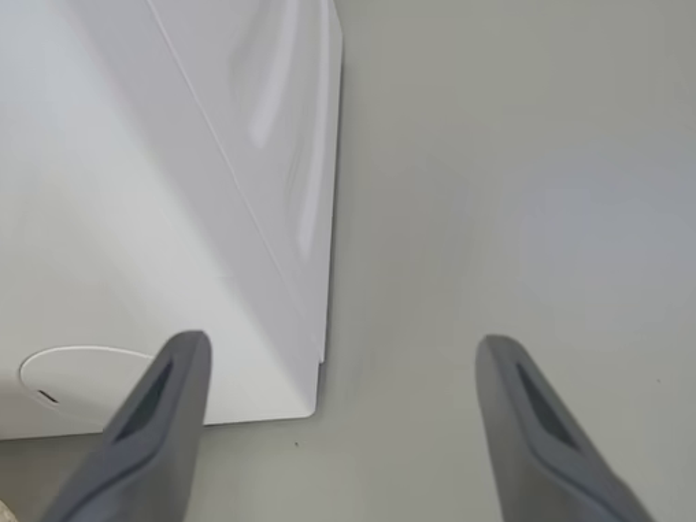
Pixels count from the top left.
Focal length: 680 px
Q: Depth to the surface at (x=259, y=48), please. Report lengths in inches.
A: 14.1in from the camera.
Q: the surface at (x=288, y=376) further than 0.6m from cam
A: No
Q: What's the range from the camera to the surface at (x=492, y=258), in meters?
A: 0.456m.
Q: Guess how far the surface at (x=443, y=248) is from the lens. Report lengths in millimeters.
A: It's about 472mm away.
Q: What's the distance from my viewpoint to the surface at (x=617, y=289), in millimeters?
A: Estimated at 419mm.
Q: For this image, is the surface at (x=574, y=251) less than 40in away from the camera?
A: Yes
